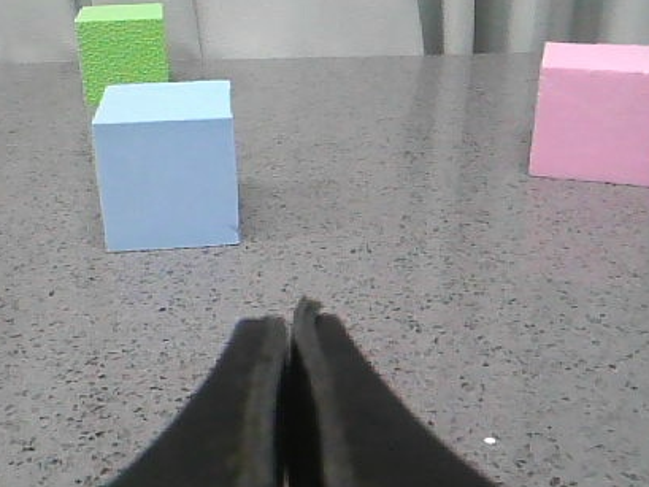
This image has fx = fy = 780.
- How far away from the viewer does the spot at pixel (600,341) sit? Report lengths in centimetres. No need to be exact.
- 28 centimeters
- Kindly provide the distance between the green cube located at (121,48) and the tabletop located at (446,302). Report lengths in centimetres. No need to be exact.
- 34 centimeters
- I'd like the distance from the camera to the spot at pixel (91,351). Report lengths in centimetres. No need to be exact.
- 28 centimeters
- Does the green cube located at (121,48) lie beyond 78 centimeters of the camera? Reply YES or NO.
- NO
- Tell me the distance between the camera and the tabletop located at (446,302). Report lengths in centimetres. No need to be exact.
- 31 centimeters
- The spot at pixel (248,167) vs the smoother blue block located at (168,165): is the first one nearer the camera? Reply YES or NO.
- NO
